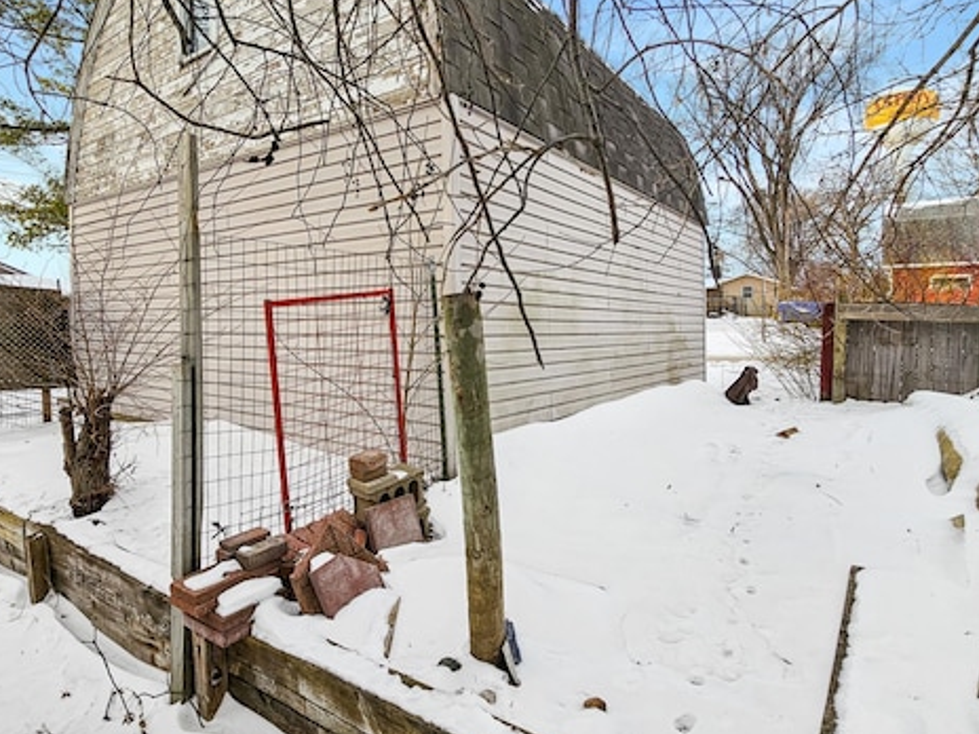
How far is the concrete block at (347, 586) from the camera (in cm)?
244.1
